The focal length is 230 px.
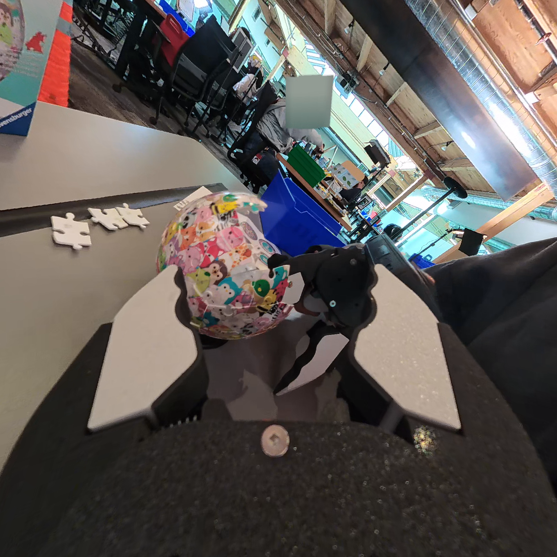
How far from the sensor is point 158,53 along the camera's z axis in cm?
209.3

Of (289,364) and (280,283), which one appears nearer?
(280,283)

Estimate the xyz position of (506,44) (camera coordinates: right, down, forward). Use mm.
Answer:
(2746, -2815, 2808)

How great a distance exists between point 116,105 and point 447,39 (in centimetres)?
356.3

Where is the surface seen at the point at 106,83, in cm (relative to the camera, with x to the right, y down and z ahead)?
(-163.6, -186.3, 222.8)

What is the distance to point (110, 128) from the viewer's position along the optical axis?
36.3 cm

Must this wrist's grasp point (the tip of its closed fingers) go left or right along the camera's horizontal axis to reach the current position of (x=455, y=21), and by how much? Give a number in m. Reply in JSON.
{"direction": "right", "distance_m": 1.919}

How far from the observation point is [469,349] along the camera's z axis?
301mm

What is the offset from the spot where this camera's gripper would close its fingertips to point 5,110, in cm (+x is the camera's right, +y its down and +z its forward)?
(-24.2, -14.0, 6.5)

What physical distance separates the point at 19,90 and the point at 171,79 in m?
2.656

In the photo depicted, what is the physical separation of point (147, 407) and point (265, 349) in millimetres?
223

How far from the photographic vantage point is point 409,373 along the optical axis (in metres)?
0.067

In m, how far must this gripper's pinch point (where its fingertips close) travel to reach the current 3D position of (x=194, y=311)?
0.068

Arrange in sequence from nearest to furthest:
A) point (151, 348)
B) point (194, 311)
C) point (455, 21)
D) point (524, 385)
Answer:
1. point (151, 348)
2. point (194, 311)
3. point (524, 385)
4. point (455, 21)

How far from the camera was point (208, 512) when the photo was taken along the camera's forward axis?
0.131 ft

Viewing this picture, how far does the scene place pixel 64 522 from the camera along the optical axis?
39 millimetres

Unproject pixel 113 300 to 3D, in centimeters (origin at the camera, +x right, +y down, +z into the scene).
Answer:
(-13.3, 1.8, 18.9)

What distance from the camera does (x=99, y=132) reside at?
0.333 meters

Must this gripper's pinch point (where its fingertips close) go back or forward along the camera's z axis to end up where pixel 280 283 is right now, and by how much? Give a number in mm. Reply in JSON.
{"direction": "forward", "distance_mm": 29}

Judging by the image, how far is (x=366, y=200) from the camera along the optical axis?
471.4cm

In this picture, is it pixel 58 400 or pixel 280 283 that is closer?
pixel 58 400

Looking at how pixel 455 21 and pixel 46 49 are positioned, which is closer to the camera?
pixel 46 49

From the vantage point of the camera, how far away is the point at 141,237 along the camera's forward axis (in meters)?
0.256

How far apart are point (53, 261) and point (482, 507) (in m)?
0.254

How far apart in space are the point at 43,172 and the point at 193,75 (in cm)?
292.0

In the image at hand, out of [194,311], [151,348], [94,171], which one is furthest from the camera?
[94,171]

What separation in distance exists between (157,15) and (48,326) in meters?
3.336
